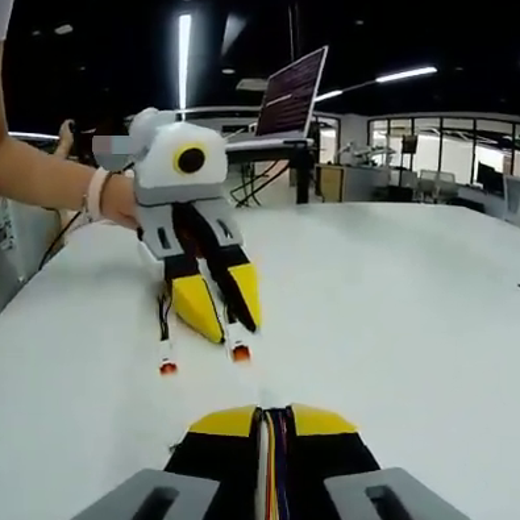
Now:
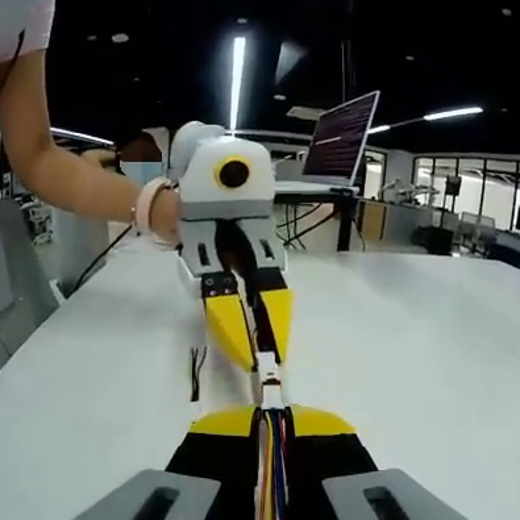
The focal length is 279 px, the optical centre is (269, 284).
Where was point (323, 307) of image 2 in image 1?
[287, 248]
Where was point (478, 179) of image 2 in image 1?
[435, 138]
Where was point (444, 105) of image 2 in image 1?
[397, 67]
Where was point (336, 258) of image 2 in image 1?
[295, 210]
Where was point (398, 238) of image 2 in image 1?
[357, 198]
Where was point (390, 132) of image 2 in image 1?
[342, 96]
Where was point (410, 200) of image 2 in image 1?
[366, 162]
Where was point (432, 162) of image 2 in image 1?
[387, 123]
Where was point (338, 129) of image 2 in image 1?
[289, 87]
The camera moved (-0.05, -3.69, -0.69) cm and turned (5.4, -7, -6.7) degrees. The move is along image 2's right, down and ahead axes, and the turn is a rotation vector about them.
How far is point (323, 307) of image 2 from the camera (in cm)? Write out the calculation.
In image 1: (287, 248)
Lens distortion: small
Without the rotation = (287, 248) rotated by (-5.4, 7, 6.7) degrees = (324, 278)
Shift in y = 278 - 307 = -29 px
Pixels from centre = 278 - 284 = -6 px
Depth = (focal length * move down - pixels from centre * move ahead) / shift = (279 * (-3.69) - (-6) * (-0.69)) / (-29) = (-1029.51 - 4.14) / (-29) = -1033.65 / (-29) = 35.6 cm
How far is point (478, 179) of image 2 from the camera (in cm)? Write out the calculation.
In image 1: (435, 138)
Lens distortion: too large to triangulate
Depth ~ 393.7 cm
